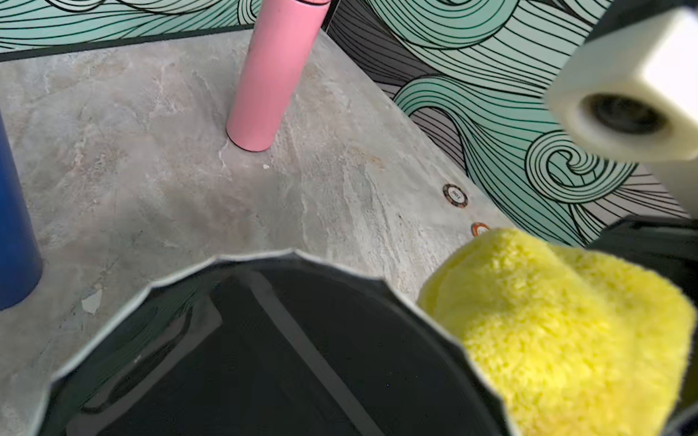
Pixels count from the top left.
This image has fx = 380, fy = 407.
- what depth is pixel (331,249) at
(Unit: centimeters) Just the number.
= 44.8
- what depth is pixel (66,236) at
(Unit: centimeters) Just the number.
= 30.4
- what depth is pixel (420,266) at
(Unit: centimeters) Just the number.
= 50.3
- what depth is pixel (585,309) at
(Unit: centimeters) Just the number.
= 10.9
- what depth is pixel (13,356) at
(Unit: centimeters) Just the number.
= 24.5
